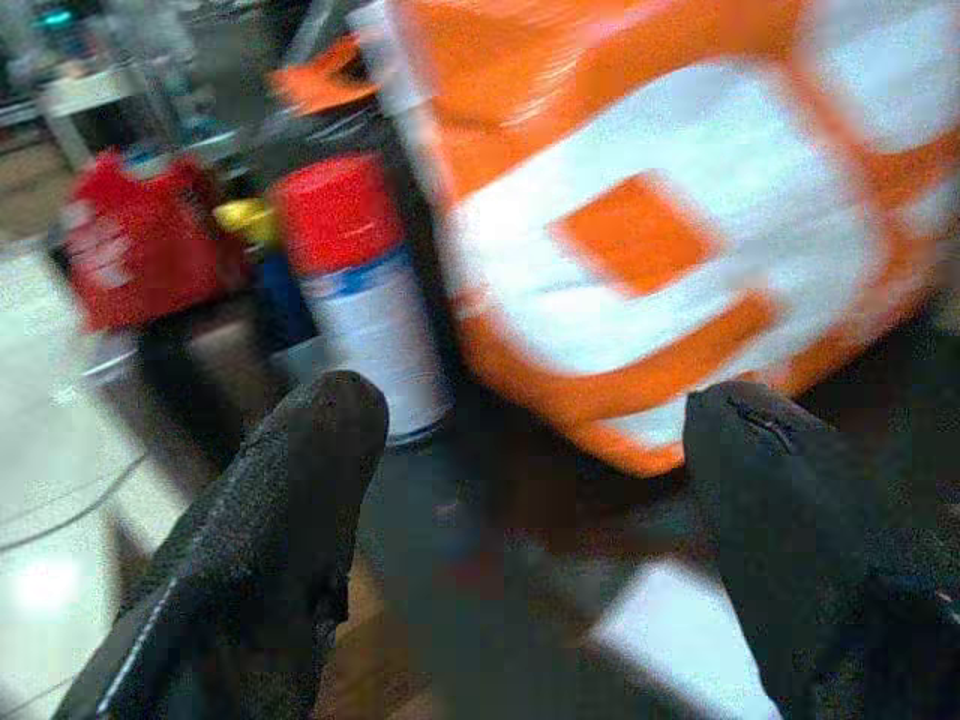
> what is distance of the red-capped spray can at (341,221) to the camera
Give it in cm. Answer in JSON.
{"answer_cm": 33.7}
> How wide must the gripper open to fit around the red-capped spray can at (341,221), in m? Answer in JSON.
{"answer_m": 0.066}
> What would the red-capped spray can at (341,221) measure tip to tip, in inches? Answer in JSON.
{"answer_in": 7.8}
